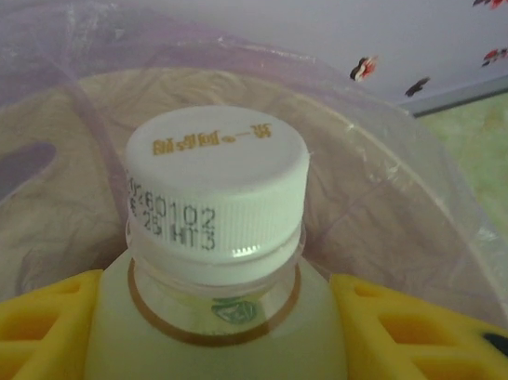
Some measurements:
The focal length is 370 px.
Prompt: Tell me how far into the scene the bottle sits, measured from the camera.
[a] 0.030 m [b] 0.063 m [c] 0.130 m [d] 0.269 m
Response: b

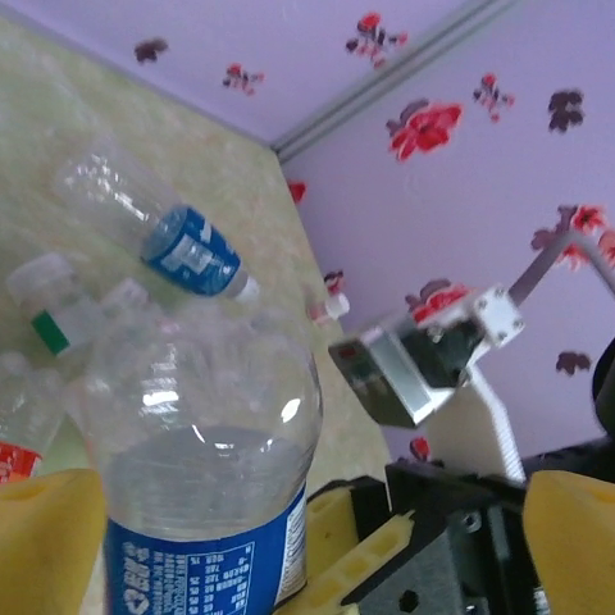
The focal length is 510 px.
Prompt: Tell me how far into the scene the blue-labelled bottle at (109,188) sits, measured from the camera.
[a] 0.464 m [b] 0.804 m
Response: a

